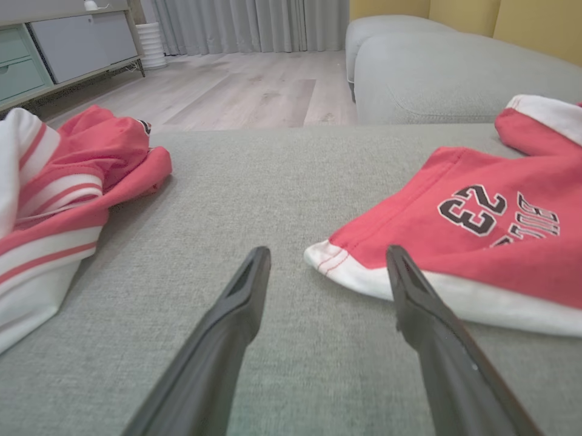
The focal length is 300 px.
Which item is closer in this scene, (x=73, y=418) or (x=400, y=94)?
(x=73, y=418)

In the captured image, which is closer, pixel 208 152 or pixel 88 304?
pixel 88 304

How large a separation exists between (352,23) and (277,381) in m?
2.521

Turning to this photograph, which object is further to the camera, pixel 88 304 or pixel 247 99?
pixel 247 99

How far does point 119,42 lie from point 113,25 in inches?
4.61

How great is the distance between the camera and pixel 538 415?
0.312ft

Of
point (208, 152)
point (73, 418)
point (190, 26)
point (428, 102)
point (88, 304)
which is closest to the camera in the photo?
point (73, 418)

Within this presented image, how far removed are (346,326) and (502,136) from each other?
0.252 m

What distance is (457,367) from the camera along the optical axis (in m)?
0.058

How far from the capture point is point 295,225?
0.199m

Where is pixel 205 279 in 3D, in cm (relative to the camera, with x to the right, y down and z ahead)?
(-4.7, 3.5, 17.2)

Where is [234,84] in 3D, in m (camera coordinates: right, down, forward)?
(-0.396, -0.952, 2.206)

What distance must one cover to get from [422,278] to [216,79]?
8.624 ft

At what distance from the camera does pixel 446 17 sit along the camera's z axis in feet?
5.970

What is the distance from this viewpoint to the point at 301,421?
0.364 ft

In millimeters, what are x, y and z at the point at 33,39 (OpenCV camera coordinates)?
(-1385, -965, 1713)

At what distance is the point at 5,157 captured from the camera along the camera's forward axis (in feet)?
0.640

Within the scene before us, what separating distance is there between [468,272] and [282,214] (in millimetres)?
124

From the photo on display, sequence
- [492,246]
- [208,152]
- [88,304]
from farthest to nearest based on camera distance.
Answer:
[208,152] > [88,304] > [492,246]

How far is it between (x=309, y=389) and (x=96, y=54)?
268.4 cm

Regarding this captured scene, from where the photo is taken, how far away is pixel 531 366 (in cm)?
10.9

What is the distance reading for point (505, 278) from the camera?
12.3cm

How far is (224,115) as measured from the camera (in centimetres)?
165.0
